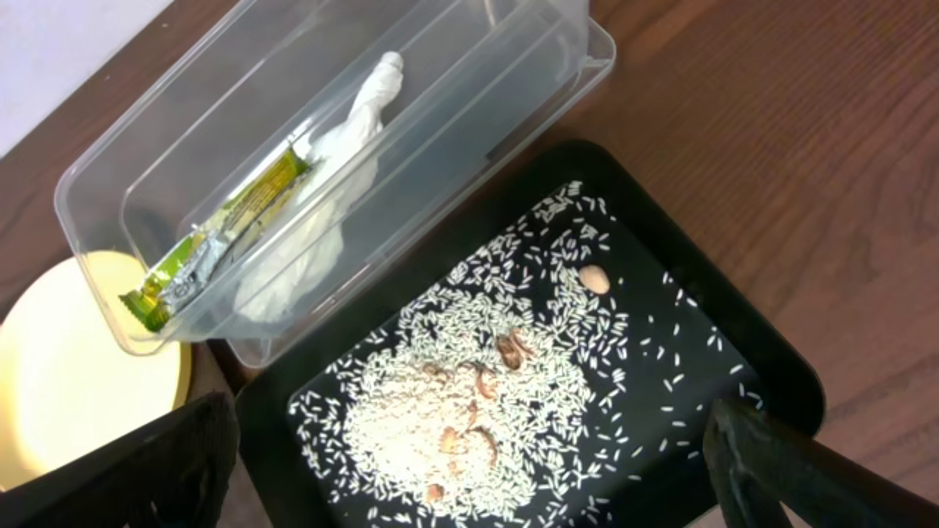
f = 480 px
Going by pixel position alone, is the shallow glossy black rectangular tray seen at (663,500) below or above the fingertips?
below
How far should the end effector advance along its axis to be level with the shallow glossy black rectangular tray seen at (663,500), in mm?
100mm
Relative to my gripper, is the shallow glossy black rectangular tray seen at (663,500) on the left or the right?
right
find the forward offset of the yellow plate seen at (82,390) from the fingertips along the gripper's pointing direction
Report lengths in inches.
8.3in
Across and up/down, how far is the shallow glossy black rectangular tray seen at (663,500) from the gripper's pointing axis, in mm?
102mm right, 143mm down
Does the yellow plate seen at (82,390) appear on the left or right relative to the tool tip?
left
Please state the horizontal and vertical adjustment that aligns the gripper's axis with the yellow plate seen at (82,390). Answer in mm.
291mm left, 166mm down
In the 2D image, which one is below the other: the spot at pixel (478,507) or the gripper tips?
the spot at pixel (478,507)
